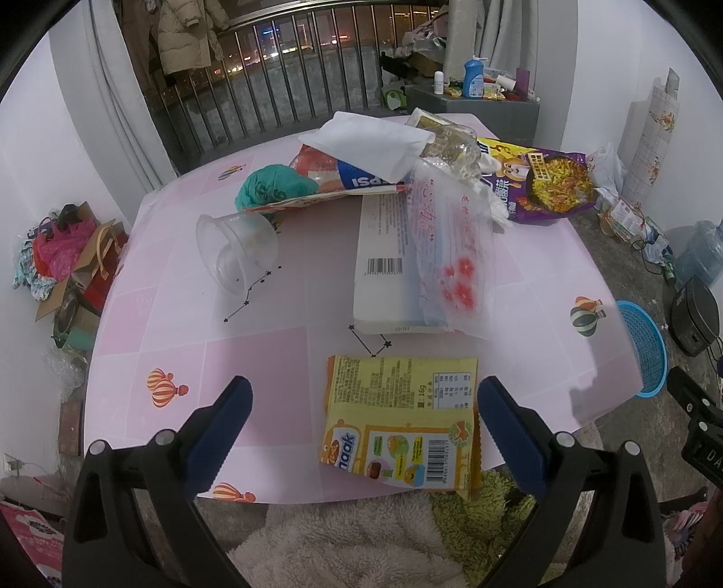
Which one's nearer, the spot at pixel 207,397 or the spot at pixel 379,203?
the spot at pixel 207,397
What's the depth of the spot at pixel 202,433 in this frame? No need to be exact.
0.07 m
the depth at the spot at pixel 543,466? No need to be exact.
0.05 m
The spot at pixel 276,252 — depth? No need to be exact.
0.26 m
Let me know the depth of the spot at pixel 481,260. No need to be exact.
0.20 m
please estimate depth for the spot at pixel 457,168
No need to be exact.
0.23 m
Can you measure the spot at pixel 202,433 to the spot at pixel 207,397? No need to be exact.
0.15 m
